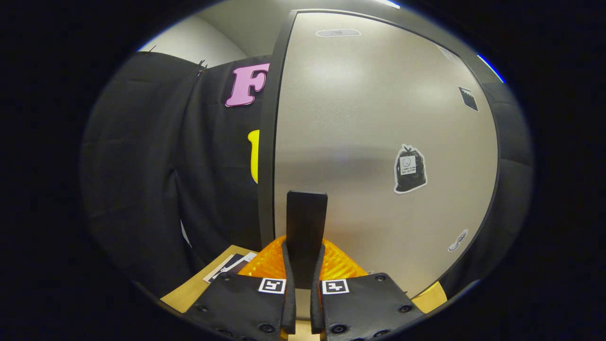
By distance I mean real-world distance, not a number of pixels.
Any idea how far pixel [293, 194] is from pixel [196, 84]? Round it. Roughly 127 centimetres.
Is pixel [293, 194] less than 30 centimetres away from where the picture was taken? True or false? True.
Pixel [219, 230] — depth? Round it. Roughly 88 centimetres.
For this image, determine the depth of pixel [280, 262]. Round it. Roughly 9 centimetres.
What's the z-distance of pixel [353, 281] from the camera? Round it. Roughly 6 centimetres.
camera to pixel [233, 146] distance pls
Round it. Roughly 81 centimetres.
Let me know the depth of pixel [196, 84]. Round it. Roughly 71 centimetres.
